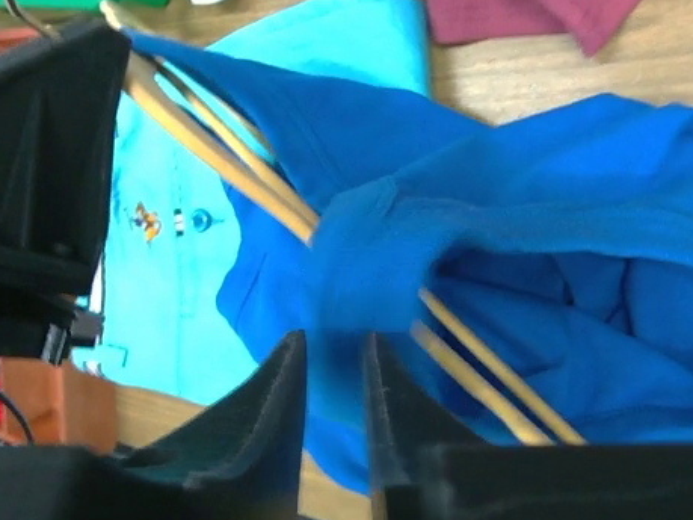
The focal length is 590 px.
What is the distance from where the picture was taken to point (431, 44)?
1.097ft

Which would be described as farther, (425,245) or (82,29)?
(82,29)

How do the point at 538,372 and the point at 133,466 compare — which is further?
the point at 538,372

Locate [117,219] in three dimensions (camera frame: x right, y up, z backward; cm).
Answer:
(-16.8, 2.9, -43.7)

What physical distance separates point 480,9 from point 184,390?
1.005 feet

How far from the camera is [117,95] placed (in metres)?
0.194

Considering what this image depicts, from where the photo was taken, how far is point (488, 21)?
1.017 feet

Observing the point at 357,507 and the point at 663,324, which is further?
the point at 357,507

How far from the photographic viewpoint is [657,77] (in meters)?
0.279

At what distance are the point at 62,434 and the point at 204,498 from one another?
1.586 ft

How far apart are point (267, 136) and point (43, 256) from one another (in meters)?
0.087

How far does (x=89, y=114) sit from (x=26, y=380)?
0.430 meters

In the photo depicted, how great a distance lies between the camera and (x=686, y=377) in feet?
0.793

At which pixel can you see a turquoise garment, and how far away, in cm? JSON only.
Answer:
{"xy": [159, 278], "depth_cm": 42.7}

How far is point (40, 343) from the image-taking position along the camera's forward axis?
0.160 metres

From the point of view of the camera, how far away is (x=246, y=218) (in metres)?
0.368

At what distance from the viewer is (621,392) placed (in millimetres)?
247

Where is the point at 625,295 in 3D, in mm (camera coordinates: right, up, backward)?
(124, -16, -260)
